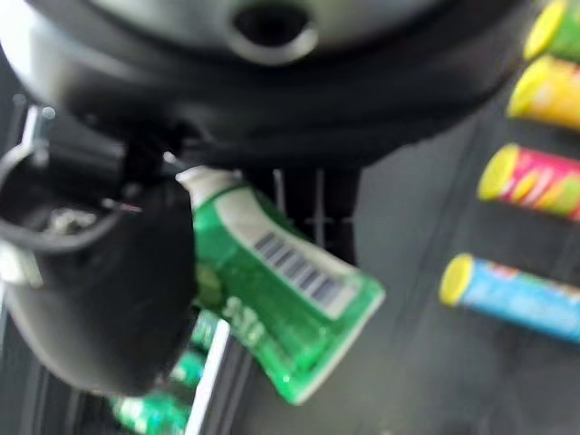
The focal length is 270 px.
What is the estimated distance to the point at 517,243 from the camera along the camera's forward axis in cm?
50.8

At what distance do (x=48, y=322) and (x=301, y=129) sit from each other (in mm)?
93

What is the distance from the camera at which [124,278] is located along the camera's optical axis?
8.0 centimetres

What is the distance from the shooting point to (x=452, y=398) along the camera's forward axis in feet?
1.80

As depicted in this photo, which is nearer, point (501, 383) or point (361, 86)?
point (361, 86)

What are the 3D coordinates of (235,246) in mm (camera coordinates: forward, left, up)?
(93, 18, -7)

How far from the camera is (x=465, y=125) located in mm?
529

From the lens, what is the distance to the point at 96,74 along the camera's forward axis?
52mm

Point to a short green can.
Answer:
(272, 294)

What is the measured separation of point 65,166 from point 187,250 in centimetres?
3.7

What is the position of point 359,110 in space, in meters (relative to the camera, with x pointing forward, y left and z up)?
(0.072, -0.019, 0.031)

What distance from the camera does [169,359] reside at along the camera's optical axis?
0.321 ft

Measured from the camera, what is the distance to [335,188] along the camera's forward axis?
0.12 m

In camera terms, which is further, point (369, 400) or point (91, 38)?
point (369, 400)

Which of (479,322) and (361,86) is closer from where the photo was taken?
(361,86)

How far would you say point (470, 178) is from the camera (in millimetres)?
527

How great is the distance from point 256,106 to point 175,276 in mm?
61

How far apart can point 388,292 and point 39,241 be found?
590 mm
